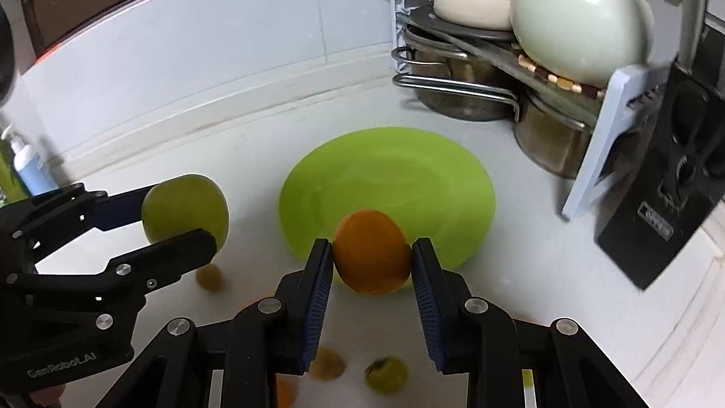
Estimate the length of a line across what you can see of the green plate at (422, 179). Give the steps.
Actual size ≈ 22.2 cm
Edge pixels: (282, 188), (494, 203)
Apparent size = √((494 − 282)² + (203 − 188)²) = 213 px
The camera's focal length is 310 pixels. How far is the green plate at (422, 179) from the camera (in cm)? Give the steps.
Distance from the camera = focal length × actual size ÷ apparent size = 310 × 22.2 ÷ 213 = 32.3 cm
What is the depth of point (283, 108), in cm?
50.8
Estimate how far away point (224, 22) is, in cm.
41.6
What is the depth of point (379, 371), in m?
0.174
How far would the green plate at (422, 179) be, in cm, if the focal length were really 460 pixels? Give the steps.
Distance from the camera = focal length × actual size ÷ apparent size = 460 × 22.2 ÷ 213 = 47.9 cm
